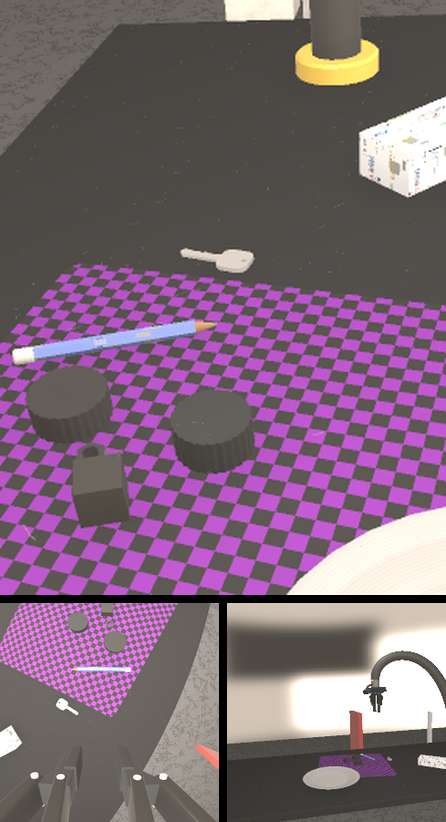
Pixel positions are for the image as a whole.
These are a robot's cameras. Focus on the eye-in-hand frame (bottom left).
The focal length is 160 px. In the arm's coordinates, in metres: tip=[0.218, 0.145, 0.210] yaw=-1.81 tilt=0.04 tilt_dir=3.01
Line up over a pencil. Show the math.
Pencil: pixel (102, 669)
Where the gripper would land: (99, 699)
Gap right in the image: about 0.006 m
Gap up in the image: about 0.072 m
Image right, in the arm's axes = (cos(yaw), sin(yaw)) = (cos(-1.81), sin(-1.81)) = (-0.237, -0.972)
Image up, in the arm's axes = (-sin(yaw), cos(yaw)) = (0.972, -0.237)
Move = gap right * image right + gap up * image up = 0.006 * (-0.237, -0.972) + 0.072 * (0.972, -0.237) = (0.069, -0.023) m
Target = tip + move = (0.218, 0.145) + (0.069, -0.023) = (0.287, 0.122) m
Length of the move = sqrt(0.069^2 + (-0.023)^2) = 0.073 m
Lined up before moving (within 0.02 m)? 0.073 >= 0.02, so no
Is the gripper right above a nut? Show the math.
Nut: pixel (109, 622)
Where the gripper would land: (99, 699)
Gap right in the image: about 0.023 m
Gap up in the image: about 0.186 m
Image right, in the arm's axes = (cos(yaw), sin(yaw)) = (cos(-1.81), sin(-1.81)) = (-0.237, -0.972)
Image up, in the arm's axes = (-sin(yaw), cos(yaw)) = (0.972, -0.237)
Move = gap right * image right + gap up * image up = 0.023 * (-0.237, -0.972) + 0.186 * (0.972, -0.237) = (0.175, -0.066) m
Target = tip + move = (0.218, 0.145) + (0.175, -0.066) = (0.393, 0.079) m
Length of the move = sqrt(0.175^2 + (-0.066)^2) = 0.187 m
Lined up (within 0.02 m)? 0.187 >= 0.02, so no
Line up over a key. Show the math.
Key: pixel (65, 705)
Where the gripper would land: (99, 699)
Gap right in the image: about -0.083 m
Gap up in the image: about -0.015 m
Image right, in the arm's axes = (cos(yaw), sin(yaw)) = (cos(-1.81), sin(-1.81)) = (-0.237, -0.972)
Image up, in the arm's axes = (-sin(yaw), cos(yaw)) = (0.972, -0.237)
Move = gap right * image right + gap up * image up = -0.083 * (-0.237, -0.972) + (-0.015) * (0.972, -0.237) = (0.005, 0.084) m
Target = tip + move = (0.218, 0.145) + (0.005, 0.084) = (0.223, 0.229) m
Length of the move = sqrt(0.005^2 + 0.084^2) = 0.084 m
Lined up before moving (within 0.02 m)? 0.084 >= 0.02, so no
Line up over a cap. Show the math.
Cap: pixel (114, 641)
Where the gripper would land: (99, 699)
Gap right in the image: about 0.033 m
Gap up in the image: about 0.135 m
Image right, in the arm's axes = (cos(yaw), sin(yaw)) = (cos(-1.81), sin(-1.81)) = (-0.237, -0.972)
Image up, in the arm's axes = (-sin(yaw), cos(yaw)) = (0.972, -0.237)
Move = gap right * image right + gap up * image up = 0.033 * (-0.237, -0.972) + 0.135 * (0.972, -0.237) = (0.123, -0.064) m
Target = tip + move = (0.218, 0.145) + (0.123, -0.064) = (0.341, 0.081) m
Length of the move = sqrt(0.123^2 + (-0.064)^2) = 0.139 m
Lined up before moving (within 0.02 m)? 0.139 >= 0.02, so no
